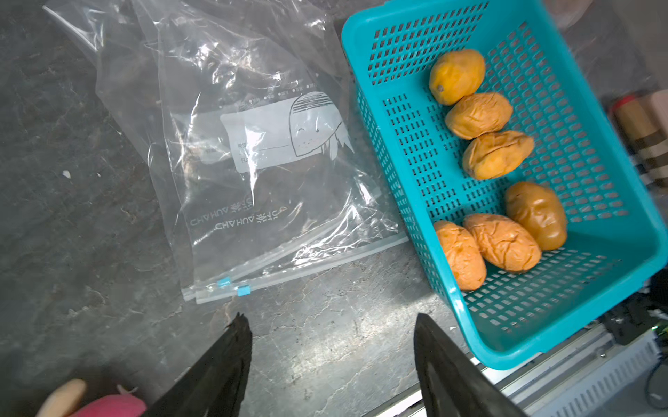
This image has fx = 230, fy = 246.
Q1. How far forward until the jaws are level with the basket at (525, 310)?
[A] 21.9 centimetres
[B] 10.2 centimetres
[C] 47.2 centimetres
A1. B

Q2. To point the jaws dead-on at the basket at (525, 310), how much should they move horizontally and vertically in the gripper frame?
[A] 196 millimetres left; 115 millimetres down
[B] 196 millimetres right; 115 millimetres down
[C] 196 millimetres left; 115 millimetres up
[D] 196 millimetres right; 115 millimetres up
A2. B

